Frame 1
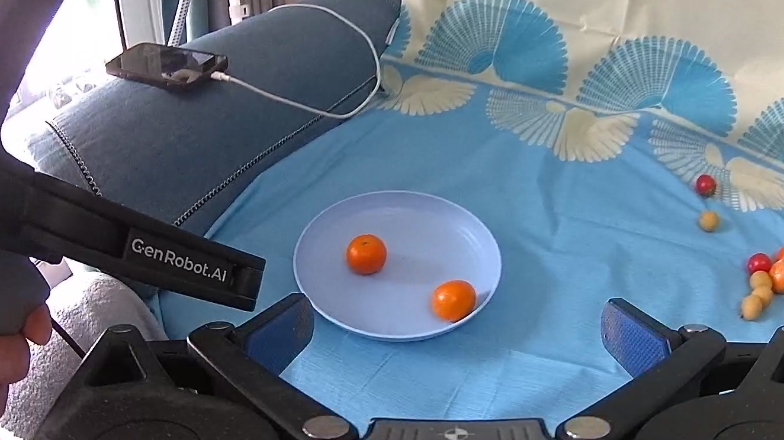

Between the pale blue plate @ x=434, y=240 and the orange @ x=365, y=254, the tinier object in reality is the orange.
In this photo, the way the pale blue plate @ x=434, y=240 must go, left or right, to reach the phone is left.
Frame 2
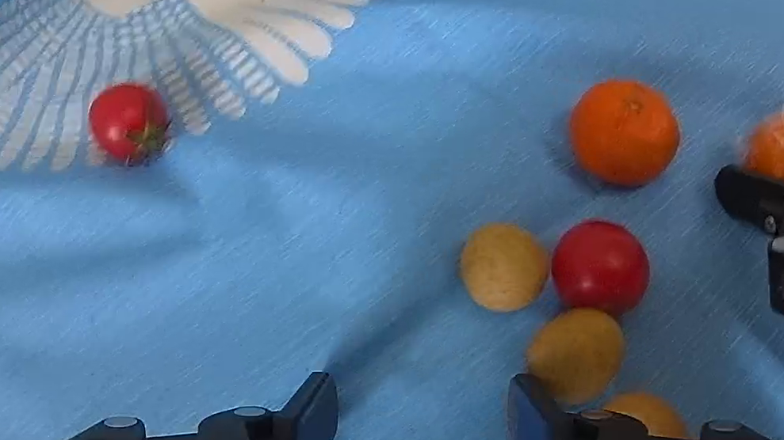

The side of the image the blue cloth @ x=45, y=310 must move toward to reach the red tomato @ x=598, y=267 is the right.
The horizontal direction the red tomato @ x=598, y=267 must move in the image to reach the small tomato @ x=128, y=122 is left.
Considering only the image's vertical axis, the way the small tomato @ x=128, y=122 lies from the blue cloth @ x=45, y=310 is up.
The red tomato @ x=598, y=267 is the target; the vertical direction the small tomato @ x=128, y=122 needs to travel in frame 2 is down.
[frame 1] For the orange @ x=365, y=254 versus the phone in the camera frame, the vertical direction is down.
